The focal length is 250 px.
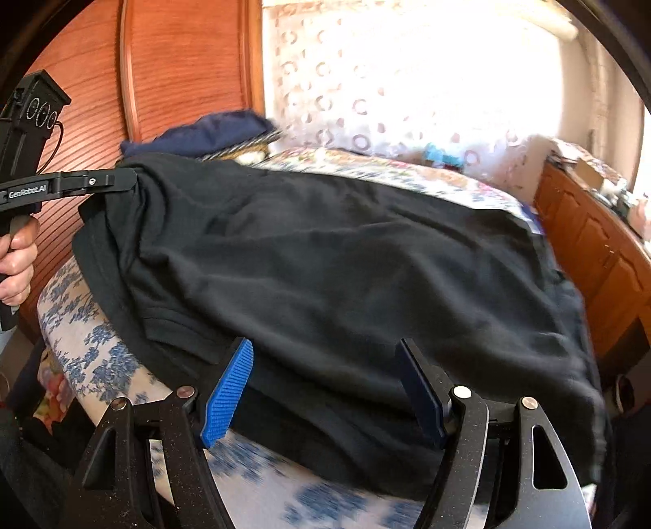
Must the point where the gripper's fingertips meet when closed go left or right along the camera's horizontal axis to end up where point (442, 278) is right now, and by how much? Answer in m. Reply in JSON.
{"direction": "right", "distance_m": 0.088}

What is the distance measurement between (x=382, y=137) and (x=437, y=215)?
71.21 inches

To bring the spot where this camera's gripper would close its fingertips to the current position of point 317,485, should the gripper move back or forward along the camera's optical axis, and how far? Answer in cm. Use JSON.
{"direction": "back", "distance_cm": 3.7}

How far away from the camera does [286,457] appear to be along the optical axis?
0.103 metres

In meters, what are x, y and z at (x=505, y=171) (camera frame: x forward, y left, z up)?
(1.420, -1.354, 0.798)

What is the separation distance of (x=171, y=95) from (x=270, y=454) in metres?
1.129

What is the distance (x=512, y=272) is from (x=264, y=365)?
206mm

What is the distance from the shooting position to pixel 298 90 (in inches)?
66.75

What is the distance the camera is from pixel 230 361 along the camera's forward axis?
88mm

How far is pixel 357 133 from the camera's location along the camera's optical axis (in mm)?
1780

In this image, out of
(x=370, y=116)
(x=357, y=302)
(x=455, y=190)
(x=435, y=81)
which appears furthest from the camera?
(x=370, y=116)

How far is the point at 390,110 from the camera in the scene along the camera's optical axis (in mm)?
1562

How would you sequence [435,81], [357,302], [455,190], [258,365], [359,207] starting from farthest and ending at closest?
[435,81] → [455,190] → [359,207] → [357,302] → [258,365]

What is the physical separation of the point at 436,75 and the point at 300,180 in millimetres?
1773

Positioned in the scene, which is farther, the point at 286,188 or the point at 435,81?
the point at 435,81

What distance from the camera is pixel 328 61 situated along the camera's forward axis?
144.6 centimetres

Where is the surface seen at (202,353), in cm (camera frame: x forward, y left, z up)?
(14.1, 7.7, -4.8)

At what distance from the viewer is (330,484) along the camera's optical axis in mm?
93

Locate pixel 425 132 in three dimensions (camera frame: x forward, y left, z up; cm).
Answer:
(156.5, -75.4, 108.0)

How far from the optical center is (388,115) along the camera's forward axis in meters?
1.593

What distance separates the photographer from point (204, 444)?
0.054 m

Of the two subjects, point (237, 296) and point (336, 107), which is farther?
point (336, 107)

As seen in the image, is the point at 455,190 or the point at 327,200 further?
the point at 455,190

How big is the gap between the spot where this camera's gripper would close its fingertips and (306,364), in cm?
1.6

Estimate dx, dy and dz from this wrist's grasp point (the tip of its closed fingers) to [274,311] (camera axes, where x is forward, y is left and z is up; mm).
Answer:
(36, 34, 14)

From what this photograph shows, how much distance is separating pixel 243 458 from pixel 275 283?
125mm

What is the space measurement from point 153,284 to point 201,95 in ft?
3.565
